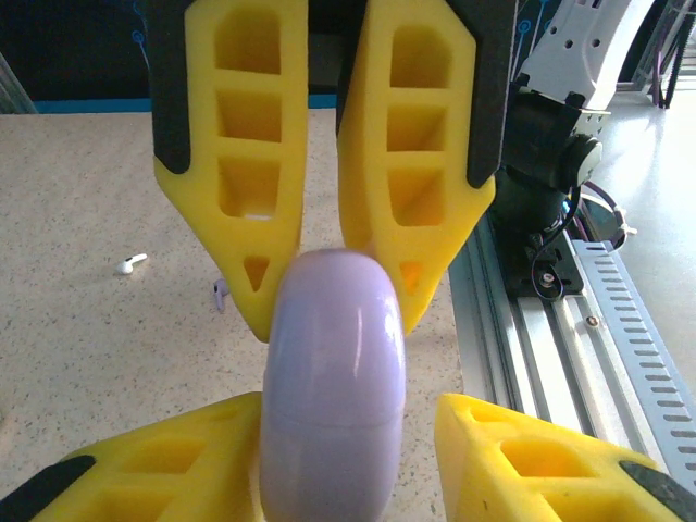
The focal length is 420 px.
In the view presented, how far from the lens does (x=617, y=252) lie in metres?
0.421

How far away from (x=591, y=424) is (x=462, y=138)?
0.318 m

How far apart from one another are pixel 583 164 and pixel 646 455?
0.219 m

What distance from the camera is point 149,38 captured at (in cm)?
6.6

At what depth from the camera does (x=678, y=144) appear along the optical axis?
21.53 inches

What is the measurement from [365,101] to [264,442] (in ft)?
0.189

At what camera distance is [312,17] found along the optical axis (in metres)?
0.106

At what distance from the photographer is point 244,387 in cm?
34.3

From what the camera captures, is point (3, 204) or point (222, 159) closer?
point (222, 159)

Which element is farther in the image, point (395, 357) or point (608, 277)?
point (608, 277)

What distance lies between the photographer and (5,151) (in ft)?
1.977

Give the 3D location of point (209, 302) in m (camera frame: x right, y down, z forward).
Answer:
(-0.132, 0.041, 0.404)

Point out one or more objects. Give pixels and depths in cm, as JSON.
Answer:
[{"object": "white bud", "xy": [132, 262], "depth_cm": 43.1}, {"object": "table", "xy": [88, 360], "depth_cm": 36.6}]

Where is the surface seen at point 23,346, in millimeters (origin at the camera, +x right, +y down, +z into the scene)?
(-294, 78, 379)

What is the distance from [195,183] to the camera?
0.071 m

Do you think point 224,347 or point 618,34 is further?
point 224,347

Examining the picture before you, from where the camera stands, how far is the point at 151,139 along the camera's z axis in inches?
23.80

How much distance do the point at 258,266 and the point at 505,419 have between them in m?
0.052
